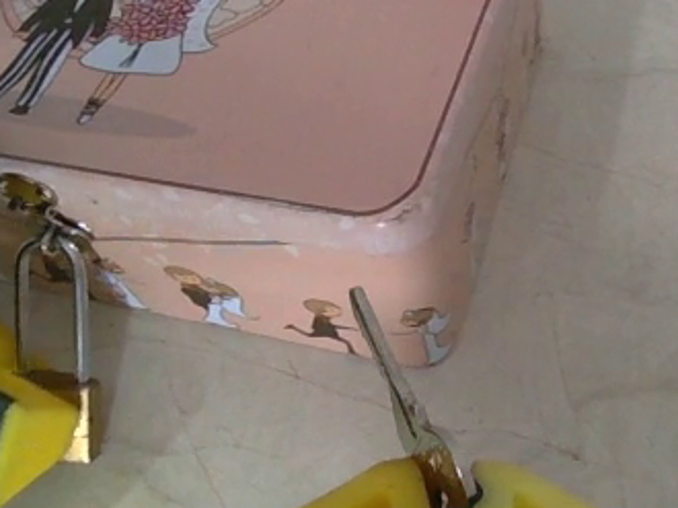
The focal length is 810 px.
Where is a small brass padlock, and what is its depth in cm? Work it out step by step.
Location: (64, 237)
Edges: (37, 181), (76, 460)
Size in pixels = √((76 − 37)² + (460 − 181)²) = 282 px
Actual size ≈ 8.9 cm
Depth = focal length × actual size / size in pixels = 810 × 8.9 / 282 = 25.6 cm
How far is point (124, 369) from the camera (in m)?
0.28
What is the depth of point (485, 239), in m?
0.29
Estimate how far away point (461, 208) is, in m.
0.24
